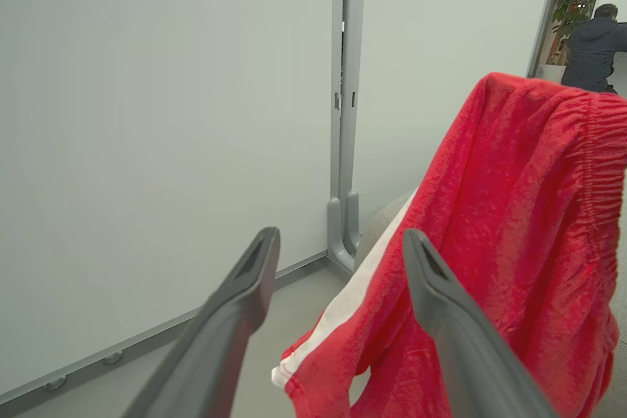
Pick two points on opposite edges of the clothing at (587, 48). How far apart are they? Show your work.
Actual size ≈ 48.3 cm
Edges: (570, 34), (613, 69)
Size in pixels = √((613 − 570)² + (69 − 34)²) = 55 px
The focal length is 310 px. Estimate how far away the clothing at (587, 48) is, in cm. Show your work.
Depth = focal length × actual size / size in pixels = 310 × 48.3 / 55 = 272.2 cm
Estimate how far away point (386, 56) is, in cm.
76.4
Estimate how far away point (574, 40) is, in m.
2.69
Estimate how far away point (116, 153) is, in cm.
48.6
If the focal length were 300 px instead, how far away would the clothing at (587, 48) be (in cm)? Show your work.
Depth = focal length × actual size / size in pixels = 300 × 48.3 / 55 = 263.5 cm
